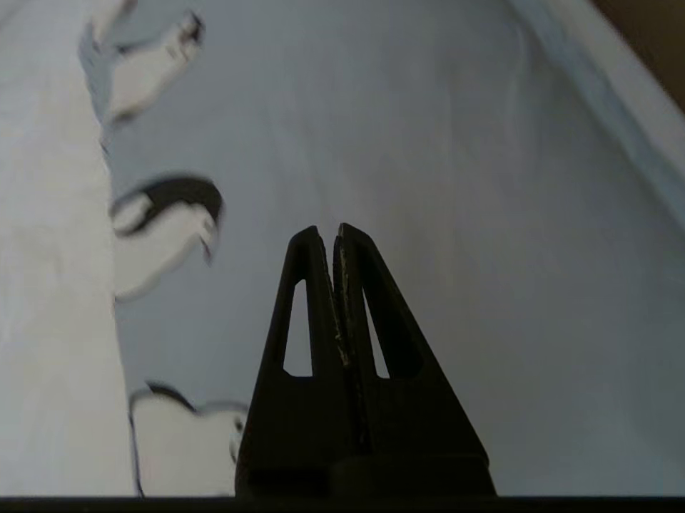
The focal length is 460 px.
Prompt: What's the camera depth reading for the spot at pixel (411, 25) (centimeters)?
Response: Roughly 23.0 cm.

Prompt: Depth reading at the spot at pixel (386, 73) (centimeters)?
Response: Roughly 22.4 cm.

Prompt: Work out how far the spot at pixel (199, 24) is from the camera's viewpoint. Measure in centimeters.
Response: Roughly 26.7 cm.

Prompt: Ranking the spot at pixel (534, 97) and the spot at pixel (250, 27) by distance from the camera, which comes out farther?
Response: The spot at pixel (250, 27).

